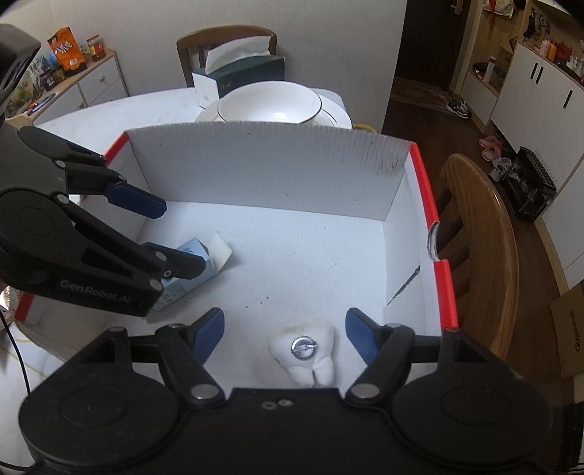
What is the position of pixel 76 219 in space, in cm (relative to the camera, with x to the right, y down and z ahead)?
(-9.9, -1.4, 10.0)

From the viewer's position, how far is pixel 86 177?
0.445 ft

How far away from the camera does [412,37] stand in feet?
5.87

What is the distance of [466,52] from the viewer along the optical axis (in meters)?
1.67

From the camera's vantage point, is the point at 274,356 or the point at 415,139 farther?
the point at 415,139

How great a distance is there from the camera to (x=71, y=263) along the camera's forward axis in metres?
0.08

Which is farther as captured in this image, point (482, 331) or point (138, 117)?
point (138, 117)

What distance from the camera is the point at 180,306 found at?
0.774ft

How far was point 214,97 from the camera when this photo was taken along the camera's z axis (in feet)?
1.25

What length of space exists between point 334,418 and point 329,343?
0.510 feet

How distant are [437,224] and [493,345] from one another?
137mm

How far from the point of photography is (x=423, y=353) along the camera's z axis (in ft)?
0.27

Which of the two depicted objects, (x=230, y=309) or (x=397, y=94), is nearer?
(x=230, y=309)

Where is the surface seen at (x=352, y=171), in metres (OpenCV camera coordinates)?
(0.060, -0.072, 0.238)

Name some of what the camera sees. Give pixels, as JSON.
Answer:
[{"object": "brown cardboard box", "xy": [573, 329]}]

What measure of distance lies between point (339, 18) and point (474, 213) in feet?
3.19

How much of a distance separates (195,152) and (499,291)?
1.109 ft

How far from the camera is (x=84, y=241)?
9.2 cm
